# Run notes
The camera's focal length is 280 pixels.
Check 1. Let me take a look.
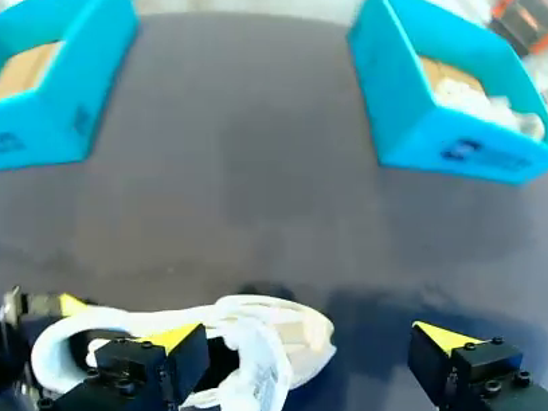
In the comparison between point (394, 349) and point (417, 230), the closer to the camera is point (394, 349).
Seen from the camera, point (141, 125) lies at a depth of 34.5 cm.
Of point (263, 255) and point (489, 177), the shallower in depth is point (263, 255).
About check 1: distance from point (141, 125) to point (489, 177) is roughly 57.0 cm
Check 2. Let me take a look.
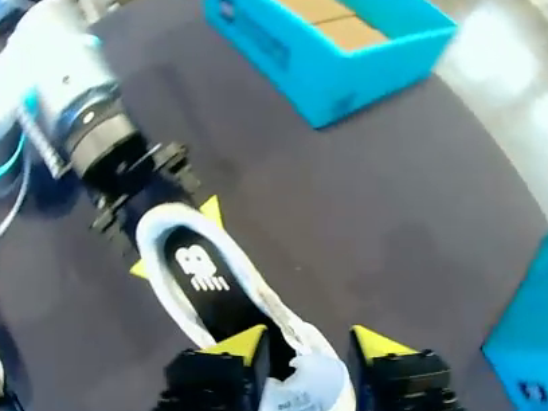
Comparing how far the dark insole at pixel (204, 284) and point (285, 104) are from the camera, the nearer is the dark insole at pixel (204, 284).
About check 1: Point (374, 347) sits 29.0 cm from the camera.
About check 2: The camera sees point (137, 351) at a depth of 27.7 cm.
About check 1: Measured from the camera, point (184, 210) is 31.7 cm away.
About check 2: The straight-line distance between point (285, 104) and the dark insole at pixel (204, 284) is 28.1 cm.
